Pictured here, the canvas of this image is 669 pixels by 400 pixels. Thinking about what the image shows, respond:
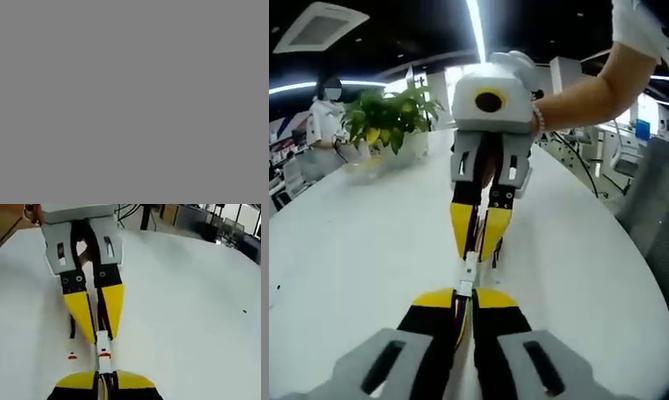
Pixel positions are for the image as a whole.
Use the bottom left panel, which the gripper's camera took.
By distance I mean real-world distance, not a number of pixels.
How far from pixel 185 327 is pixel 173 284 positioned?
0.122 m

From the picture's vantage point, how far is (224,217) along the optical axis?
4.642 m

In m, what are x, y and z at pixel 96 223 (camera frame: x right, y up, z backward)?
(-0.034, 0.084, -0.163)

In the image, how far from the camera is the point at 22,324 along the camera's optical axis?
0.192 meters

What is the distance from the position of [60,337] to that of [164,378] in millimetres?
136

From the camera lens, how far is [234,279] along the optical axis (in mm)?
468

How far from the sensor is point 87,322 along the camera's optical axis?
0.142 metres

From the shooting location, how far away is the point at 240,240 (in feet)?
12.800

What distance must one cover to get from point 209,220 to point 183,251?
17.180ft

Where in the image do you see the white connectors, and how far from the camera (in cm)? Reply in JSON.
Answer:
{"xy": [103, 359], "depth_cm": 13.6}

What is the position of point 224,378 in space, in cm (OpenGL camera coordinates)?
(13.4, -10.4, -18.8)

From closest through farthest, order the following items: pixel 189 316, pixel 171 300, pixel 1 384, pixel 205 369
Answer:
pixel 1 384
pixel 205 369
pixel 189 316
pixel 171 300

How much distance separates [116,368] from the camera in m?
0.178

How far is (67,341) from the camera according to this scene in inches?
7.51

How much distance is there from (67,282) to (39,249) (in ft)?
1.031

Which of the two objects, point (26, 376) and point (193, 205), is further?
point (193, 205)

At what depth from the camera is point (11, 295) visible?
0.744 ft

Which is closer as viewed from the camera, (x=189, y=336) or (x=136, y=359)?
(x=136, y=359)
